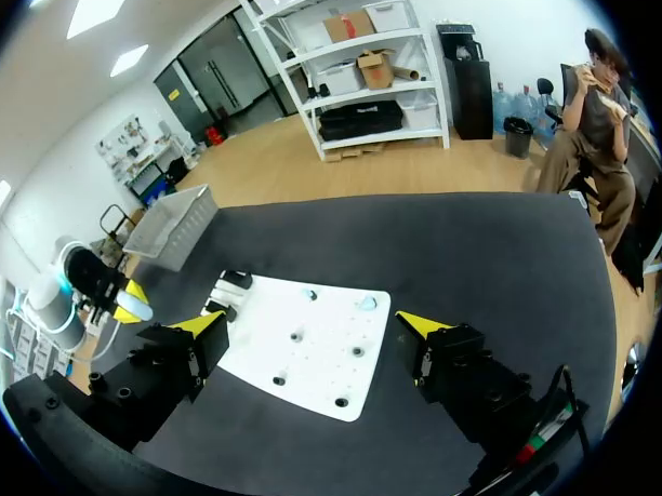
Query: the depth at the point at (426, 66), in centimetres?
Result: About 136.3 cm.
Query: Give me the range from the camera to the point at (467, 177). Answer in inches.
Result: About 52.7 in.
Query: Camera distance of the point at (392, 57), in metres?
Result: About 1.373 m.
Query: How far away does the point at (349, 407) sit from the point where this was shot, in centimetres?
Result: About 19.9 cm.
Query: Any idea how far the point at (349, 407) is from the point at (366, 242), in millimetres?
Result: About 228 mm.
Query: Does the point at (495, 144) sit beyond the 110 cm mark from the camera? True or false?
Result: True.
